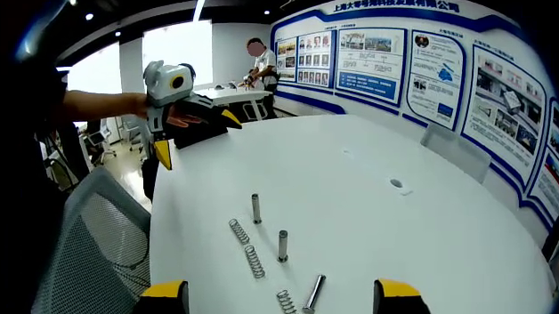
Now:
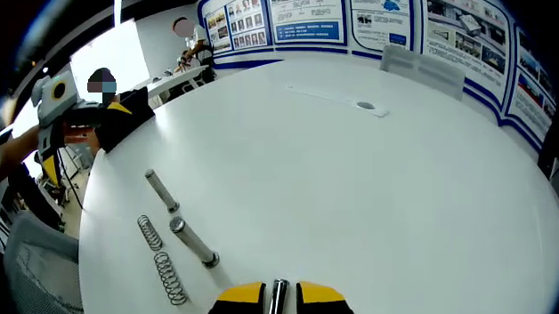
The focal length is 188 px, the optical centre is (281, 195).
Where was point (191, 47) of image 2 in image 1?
[260, 69]
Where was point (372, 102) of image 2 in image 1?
[402, 181]
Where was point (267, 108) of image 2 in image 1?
[326, 167]
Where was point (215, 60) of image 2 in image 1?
[278, 87]
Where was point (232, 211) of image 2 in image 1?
[299, 234]
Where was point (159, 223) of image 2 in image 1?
[244, 226]
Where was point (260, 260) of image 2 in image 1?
[312, 264]
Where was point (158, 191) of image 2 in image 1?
[254, 207]
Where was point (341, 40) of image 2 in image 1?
[395, 101]
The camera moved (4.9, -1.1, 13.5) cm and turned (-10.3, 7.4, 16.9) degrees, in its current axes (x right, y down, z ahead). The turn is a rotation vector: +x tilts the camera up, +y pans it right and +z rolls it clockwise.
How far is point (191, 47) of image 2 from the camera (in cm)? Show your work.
Same point in image 1: (260, 69)
Lens distortion: too large to triangulate
Depth ~ 175.6 cm
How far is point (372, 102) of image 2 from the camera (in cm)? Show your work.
Same point in image 1: (402, 181)
Lens distortion: too large to triangulate
Depth ~ 35.0 cm
